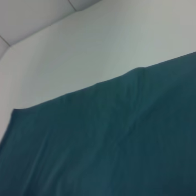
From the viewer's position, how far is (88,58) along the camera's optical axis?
2.140 ft

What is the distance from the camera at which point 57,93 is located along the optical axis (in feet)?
2.046

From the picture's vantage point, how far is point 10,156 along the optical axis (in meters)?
0.546

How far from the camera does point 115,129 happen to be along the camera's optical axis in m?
0.419

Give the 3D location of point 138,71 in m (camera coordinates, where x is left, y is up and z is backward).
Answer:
(-0.081, 0.053, -0.488)

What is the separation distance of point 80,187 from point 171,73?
0.242 metres

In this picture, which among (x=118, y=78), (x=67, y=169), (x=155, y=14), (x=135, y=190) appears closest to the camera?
(x=135, y=190)

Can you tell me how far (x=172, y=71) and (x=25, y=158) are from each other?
0.333 metres

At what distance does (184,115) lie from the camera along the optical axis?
0.356 m

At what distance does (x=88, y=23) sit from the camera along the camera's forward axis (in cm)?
81.3

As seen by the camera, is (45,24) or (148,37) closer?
(148,37)

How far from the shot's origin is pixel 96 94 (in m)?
0.519

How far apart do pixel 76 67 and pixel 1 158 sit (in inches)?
11.16

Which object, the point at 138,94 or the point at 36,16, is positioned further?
the point at 36,16

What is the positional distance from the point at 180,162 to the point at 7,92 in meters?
0.652

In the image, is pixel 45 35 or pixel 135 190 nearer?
pixel 135 190

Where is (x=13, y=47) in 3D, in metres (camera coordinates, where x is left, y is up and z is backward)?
(0.378, 0.227, -1.129)

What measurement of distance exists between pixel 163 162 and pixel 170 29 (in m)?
0.311

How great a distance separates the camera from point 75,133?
18.55 inches

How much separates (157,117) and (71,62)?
379 mm

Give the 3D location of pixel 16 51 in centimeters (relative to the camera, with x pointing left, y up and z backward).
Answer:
(34.4, 19.5, -106.2)

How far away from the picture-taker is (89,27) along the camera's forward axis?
78.8cm

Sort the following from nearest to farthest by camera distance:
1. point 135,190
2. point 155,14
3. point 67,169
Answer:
point 135,190
point 67,169
point 155,14
